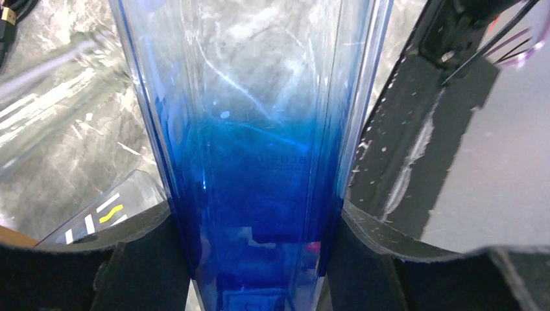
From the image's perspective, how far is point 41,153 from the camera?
26.5 centimetres

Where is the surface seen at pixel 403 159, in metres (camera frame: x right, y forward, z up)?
(0.151, 0.328, -0.003)

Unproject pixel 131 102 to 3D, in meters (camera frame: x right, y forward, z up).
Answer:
(-0.145, 0.283, 0.056)

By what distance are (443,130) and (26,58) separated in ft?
1.501

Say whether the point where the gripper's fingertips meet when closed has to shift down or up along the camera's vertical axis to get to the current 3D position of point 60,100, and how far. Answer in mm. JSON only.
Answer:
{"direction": "up", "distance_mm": 74}

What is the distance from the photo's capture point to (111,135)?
0.277 m

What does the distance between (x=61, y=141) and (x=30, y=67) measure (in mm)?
79

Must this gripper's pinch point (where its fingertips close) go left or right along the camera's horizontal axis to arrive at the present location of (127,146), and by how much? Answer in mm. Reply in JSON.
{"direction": "left", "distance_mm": 141}

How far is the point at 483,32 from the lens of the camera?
1.168 feet

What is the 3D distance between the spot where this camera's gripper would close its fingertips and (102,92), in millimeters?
227

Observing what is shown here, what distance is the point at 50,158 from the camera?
26.6 centimetres

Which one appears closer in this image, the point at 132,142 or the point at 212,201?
the point at 212,201

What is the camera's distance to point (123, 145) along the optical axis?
27.8 cm

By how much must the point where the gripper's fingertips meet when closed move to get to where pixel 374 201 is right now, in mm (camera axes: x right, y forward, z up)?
(120, 168, -32)

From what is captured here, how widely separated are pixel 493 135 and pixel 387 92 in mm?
153

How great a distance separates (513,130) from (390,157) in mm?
179

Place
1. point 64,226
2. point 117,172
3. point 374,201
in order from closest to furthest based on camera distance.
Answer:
point 64,226, point 117,172, point 374,201

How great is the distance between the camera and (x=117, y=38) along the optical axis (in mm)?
286

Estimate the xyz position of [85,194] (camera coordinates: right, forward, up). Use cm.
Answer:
(-18.3, 26.8, -3.6)

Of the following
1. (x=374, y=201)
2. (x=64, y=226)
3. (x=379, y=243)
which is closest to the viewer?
(x=379, y=243)

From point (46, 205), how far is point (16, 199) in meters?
0.025

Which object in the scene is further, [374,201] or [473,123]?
[473,123]

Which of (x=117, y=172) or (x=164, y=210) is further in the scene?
(x=117, y=172)

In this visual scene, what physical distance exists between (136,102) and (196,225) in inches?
9.54

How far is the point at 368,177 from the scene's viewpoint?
0.319 m

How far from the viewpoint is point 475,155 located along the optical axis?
0.344m

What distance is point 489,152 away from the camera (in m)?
0.348
